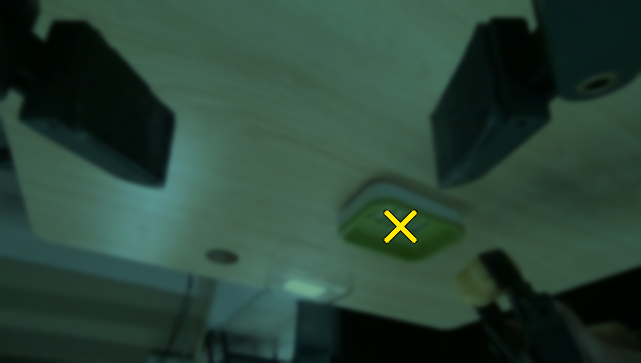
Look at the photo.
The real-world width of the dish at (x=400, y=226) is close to 136 mm.
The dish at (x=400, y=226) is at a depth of 407 mm.
